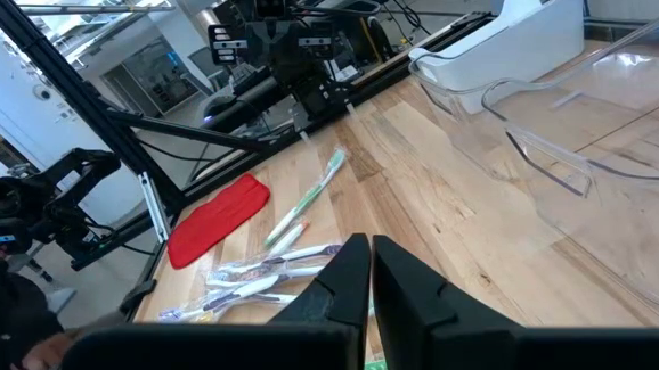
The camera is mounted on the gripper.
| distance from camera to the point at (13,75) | 2989 mm |
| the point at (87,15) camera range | 3972 mm |
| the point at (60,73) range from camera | 643 mm |
